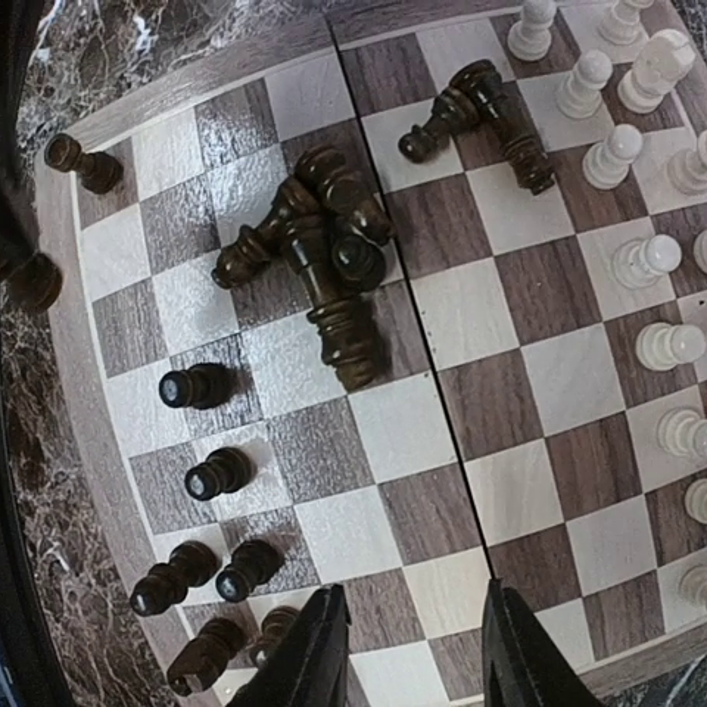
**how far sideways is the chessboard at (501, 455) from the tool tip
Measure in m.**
0.028 m right

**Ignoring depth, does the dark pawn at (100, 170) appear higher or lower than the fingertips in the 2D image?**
higher

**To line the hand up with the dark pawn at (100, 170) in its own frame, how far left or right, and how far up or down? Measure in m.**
0.119 m left, 0.082 m up

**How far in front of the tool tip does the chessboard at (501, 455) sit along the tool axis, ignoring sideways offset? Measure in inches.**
around 2.7 in

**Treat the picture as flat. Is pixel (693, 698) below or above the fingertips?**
below

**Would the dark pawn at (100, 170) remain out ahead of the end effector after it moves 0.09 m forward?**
yes

